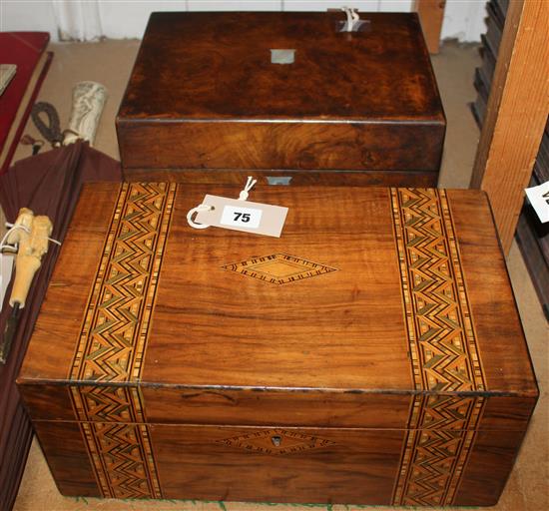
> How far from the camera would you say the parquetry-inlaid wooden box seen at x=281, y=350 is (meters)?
Depth: 0.895 meters.
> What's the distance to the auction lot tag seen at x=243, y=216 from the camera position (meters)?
0.998 meters.
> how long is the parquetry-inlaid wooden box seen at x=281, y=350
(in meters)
Looks like 0.365 meters.
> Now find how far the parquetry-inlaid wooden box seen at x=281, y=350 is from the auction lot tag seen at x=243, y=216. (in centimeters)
Close to 14.7 centimeters.
